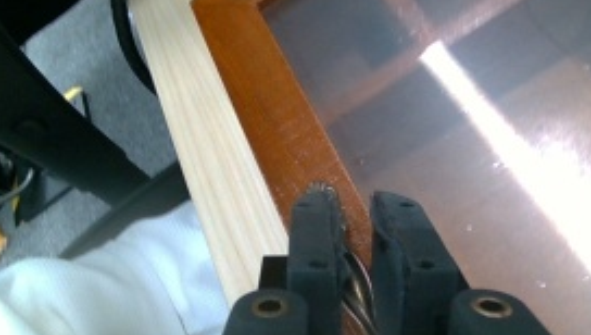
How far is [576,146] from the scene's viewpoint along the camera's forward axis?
0.568 ft

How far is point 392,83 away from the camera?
0.215 meters

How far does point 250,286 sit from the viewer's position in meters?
0.213

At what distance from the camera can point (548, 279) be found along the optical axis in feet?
0.526

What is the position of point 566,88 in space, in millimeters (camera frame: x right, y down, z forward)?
(105, -31, 183)

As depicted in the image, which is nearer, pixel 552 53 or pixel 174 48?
pixel 552 53

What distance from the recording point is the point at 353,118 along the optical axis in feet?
0.704

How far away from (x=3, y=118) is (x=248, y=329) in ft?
1.383

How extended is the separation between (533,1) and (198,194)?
0.588 ft

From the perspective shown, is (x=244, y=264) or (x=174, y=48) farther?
(x=174, y=48)

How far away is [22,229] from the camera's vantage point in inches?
59.39

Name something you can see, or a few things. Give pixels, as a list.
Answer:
- small metal clasp (355, 294)

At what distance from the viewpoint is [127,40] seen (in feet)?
1.116

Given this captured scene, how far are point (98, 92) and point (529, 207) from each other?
1.732 meters

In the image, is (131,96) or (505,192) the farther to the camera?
(131,96)

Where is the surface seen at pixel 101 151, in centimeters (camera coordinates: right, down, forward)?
(-19.8, -1.6, 48.9)

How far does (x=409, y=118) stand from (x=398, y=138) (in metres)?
0.010

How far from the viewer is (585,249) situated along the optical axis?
0.523ft
